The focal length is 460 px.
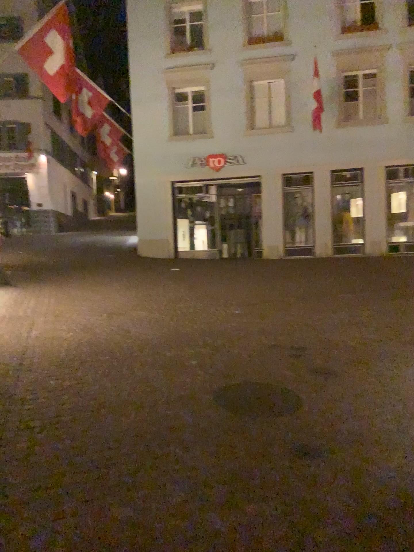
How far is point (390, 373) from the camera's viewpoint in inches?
166

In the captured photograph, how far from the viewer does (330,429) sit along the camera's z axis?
320 centimetres

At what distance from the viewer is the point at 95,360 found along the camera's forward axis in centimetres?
465

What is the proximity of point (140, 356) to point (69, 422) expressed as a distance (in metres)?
1.55

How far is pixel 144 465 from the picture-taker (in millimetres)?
2744

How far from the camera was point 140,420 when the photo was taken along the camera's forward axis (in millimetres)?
3336

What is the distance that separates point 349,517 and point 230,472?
697 millimetres

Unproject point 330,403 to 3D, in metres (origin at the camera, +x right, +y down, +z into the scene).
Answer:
(0.98, 1.05, 3.62)

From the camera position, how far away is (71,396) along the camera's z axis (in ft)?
12.3

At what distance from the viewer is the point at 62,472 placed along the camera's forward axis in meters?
2.67

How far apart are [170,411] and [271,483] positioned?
44.4 inches

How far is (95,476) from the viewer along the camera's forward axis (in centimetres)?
263

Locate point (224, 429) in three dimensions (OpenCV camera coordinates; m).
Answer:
(0.13, 1.11, 3.21)

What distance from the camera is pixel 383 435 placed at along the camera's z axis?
10.2 feet

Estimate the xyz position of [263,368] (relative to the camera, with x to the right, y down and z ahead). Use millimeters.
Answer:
(545, 945, 4395)
